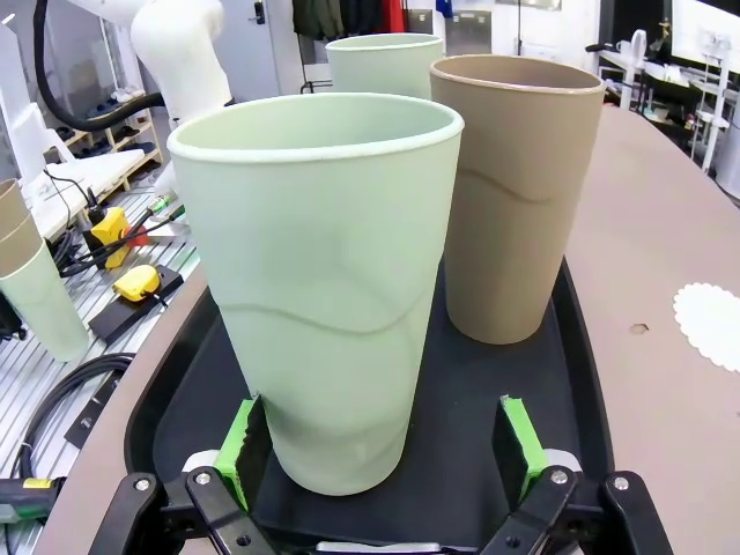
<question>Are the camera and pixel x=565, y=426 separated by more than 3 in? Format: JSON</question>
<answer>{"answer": true}</answer>
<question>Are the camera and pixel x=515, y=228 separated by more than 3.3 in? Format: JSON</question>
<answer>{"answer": true}</answer>
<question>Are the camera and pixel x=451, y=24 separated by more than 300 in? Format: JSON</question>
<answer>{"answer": false}</answer>
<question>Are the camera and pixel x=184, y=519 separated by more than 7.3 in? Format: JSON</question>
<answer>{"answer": false}</answer>
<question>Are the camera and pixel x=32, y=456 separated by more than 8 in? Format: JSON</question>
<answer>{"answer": true}</answer>
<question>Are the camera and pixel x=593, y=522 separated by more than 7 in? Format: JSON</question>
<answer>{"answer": false}</answer>
